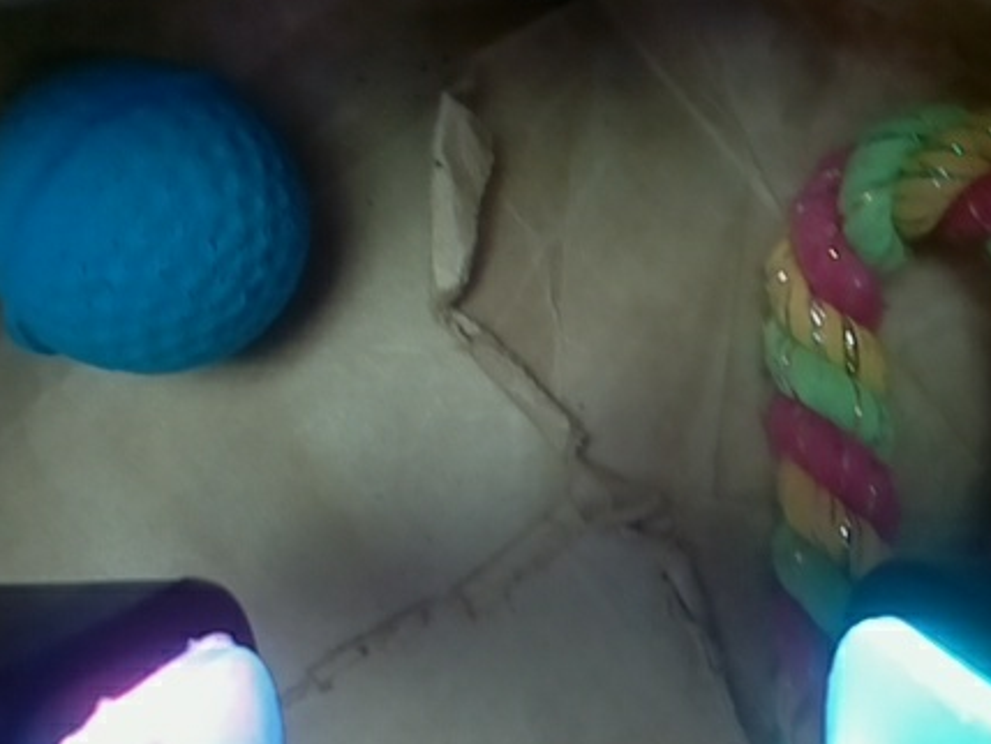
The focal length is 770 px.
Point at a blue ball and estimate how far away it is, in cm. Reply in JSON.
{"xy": [139, 220], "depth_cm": 8.6}
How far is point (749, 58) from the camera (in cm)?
11.5
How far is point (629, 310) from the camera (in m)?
0.119
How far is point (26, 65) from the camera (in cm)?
9.7
